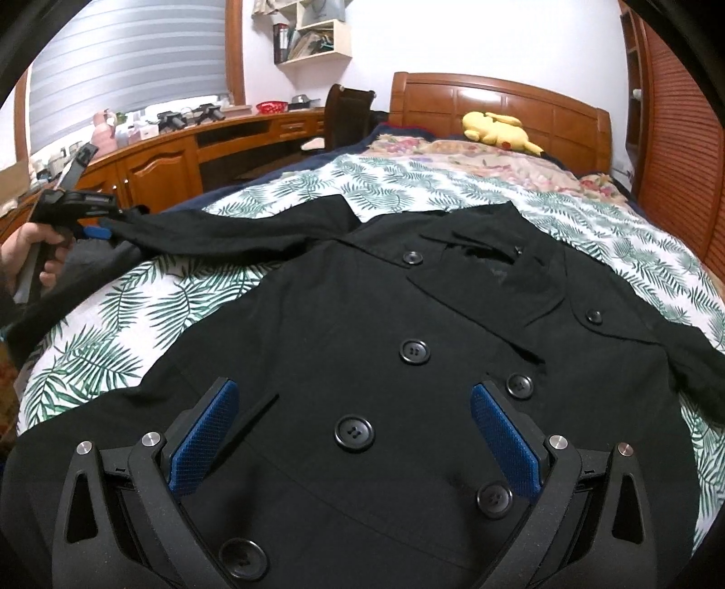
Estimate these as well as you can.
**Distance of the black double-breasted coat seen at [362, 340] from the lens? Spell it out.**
Two hundred fourteen millimetres

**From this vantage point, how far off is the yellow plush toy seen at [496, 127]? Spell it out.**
One thousand one hundred thirty-five millimetres

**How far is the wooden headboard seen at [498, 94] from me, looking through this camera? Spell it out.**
One thousand one hundred fifty-nine millimetres

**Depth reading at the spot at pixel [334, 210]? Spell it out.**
Three hundred seventy-three millimetres

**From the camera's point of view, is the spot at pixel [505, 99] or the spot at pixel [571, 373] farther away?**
The spot at pixel [505, 99]

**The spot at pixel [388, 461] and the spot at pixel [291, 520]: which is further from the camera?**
The spot at pixel [388, 461]

